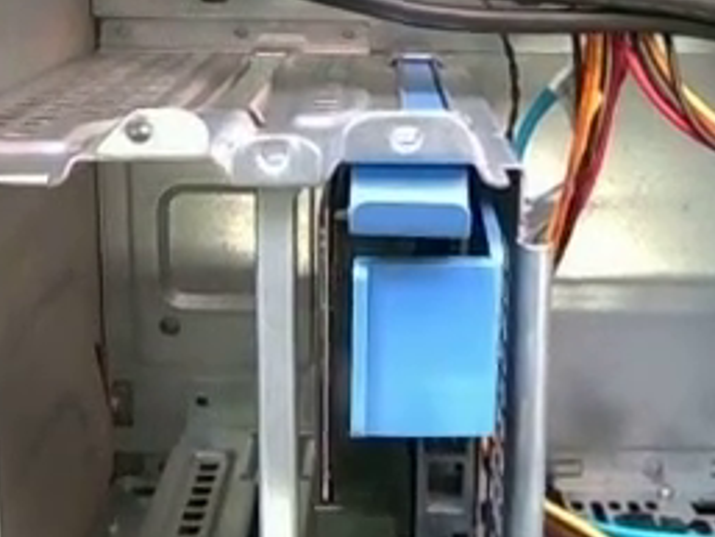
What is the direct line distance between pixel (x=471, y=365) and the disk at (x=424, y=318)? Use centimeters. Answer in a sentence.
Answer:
distance from pixel (x=471, y=365) to the disk at (x=424, y=318) is roughly 1.0 cm
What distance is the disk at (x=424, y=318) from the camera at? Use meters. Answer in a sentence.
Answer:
The camera sees the disk at (x=424, y=318) at a depth of 0.158 m.
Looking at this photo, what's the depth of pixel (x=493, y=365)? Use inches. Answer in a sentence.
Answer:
Measured from the camera, pixel (x=493, y=365) is 6.3 in away.
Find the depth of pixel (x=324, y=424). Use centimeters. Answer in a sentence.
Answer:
From the viewpoint of this photo, pixel (x=324, y=424) is 16.6 cm away.
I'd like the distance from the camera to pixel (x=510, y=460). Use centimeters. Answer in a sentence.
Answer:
Looking through the camera, pixel (x=510, y=460) is about 17.5 cm away.
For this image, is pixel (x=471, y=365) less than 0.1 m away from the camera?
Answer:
no
